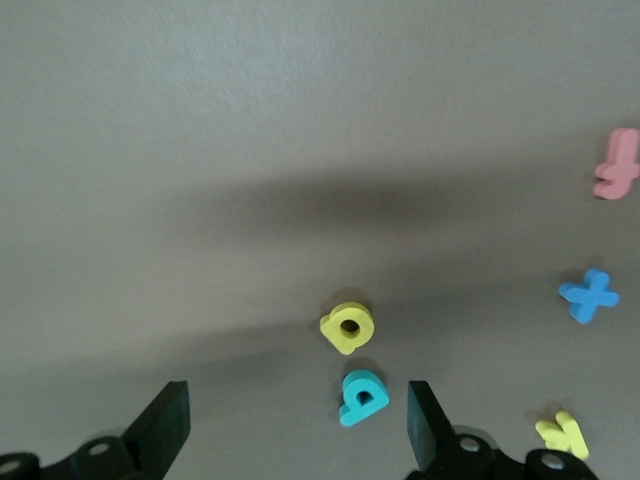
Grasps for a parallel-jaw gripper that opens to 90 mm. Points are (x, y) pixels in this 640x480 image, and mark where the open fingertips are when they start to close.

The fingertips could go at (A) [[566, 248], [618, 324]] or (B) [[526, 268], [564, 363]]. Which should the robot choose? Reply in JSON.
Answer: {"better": "A", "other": "misses"}

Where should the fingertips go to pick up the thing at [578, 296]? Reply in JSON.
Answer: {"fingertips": [[560, 247], [605, 340]]}

